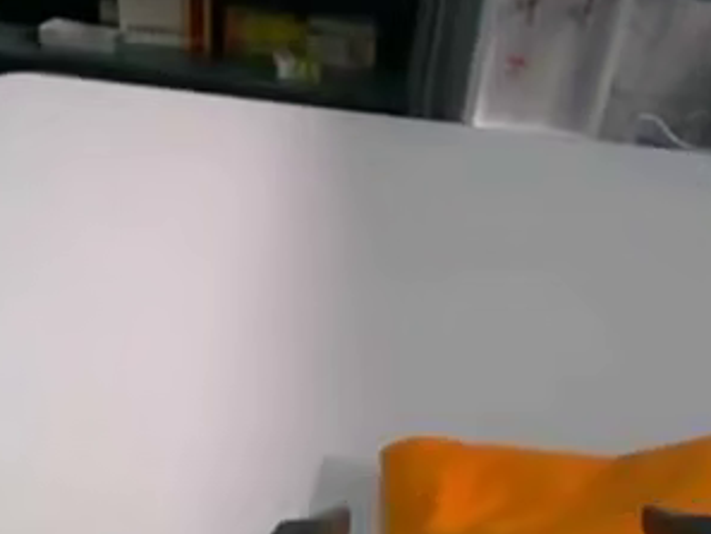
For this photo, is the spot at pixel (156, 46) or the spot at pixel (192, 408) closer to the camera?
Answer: the spot at pixel (192, 408)
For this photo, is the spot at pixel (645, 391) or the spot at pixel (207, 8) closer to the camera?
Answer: the spot at pixel (645, 391)
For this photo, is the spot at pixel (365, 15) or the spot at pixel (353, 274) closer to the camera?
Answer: the spot at pixel (353, 274)
